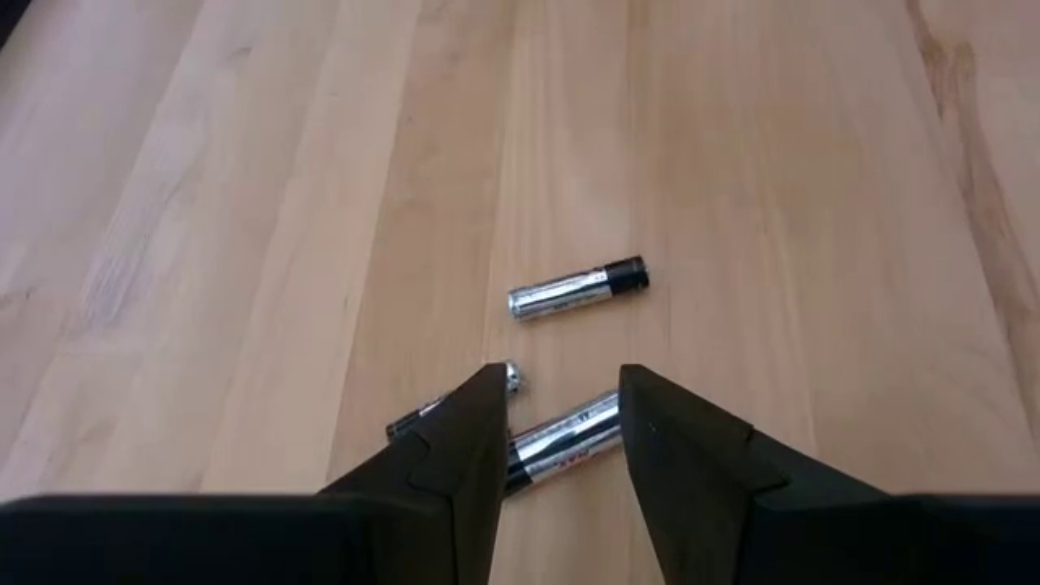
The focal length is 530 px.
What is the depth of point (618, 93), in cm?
19.3
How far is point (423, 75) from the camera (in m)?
0.223
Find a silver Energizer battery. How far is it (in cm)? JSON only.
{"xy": [587, 286], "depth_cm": 15.8}
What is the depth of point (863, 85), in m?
0.169
